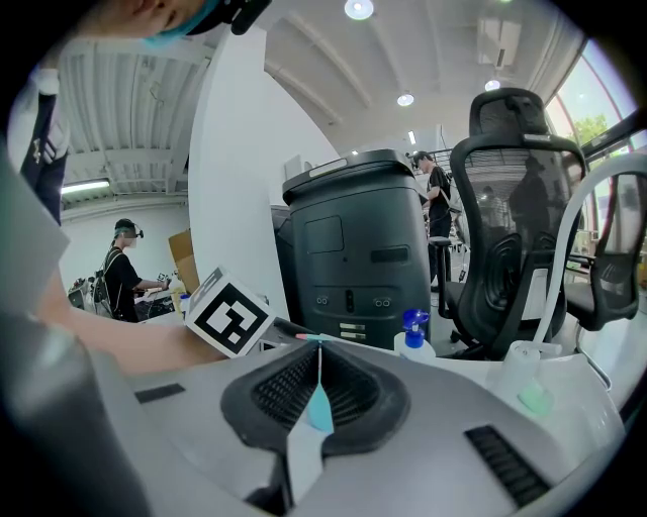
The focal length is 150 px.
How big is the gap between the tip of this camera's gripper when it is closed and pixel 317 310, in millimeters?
527

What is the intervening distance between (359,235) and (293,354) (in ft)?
1.461

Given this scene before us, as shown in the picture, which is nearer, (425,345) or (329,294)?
(425,345)

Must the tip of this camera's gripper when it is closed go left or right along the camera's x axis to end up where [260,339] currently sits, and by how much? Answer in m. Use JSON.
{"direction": "left", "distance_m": 0.056}

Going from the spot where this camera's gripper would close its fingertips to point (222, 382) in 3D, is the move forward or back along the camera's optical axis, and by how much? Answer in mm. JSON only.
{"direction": "back", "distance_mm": 56}

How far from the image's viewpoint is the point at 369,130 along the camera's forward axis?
4323mm

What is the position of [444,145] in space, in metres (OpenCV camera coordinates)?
(4.090, -3.919, 3.600)

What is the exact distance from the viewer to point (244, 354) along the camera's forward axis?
4.85 inches

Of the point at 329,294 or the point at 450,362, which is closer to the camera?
the point at 450,362

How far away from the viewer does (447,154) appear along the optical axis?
11.507 feet

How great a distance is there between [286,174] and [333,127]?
4.463 meters

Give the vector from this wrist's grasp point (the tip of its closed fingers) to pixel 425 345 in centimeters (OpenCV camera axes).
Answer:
(16.7, 8.1, 8.9)

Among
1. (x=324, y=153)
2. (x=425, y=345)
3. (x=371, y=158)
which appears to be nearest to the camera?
(x=425, y=345)

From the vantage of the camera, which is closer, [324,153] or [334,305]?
[334,305]

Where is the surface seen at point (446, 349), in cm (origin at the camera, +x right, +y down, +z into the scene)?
(77.2, 56.0, 72.3)

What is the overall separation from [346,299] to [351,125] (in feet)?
20.526

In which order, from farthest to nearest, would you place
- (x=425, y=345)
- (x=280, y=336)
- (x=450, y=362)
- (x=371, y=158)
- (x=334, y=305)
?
(x=334, y=305) → (x=371, y=158) → (x=450, y=362) → (x=425, y=345) → (x=280, y=336)

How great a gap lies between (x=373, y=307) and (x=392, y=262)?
169 mm

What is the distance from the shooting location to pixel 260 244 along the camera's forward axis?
0.486 m

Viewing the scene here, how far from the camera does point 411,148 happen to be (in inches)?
164.21

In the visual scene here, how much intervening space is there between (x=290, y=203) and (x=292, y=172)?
1.374 meters

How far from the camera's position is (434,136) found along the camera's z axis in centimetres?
364.0

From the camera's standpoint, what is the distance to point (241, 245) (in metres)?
0.430

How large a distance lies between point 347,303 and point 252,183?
53.7cm

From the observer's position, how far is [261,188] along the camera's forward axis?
48.2 cm

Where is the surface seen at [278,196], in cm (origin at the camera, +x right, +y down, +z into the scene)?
(-52.7, -75.7, 165.5)

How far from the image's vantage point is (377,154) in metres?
0.371
